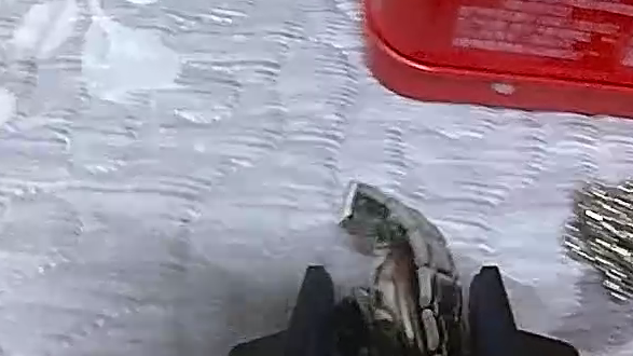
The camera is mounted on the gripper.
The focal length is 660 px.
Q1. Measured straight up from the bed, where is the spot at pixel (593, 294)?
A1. It's 0.0 cm up.

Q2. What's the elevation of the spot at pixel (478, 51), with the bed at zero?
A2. It's 1.9 cm up.

